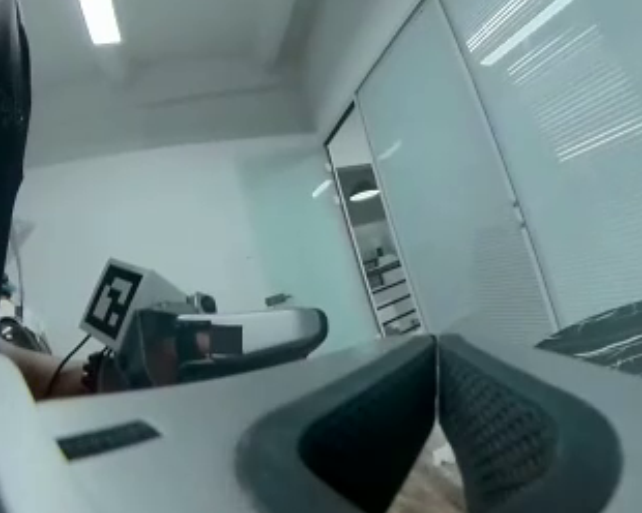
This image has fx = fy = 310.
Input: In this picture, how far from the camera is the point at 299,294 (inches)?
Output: The point at 299,294 sits about 109.5 inches away.
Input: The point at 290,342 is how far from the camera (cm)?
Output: The depth is 24.0 centimetres.
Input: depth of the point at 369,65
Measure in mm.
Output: Close to 1829 millimetres.
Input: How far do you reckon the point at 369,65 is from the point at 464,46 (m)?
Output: My estimate is 0.888 metres.
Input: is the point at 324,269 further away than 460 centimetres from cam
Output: No.
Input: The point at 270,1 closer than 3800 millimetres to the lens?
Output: Yes.
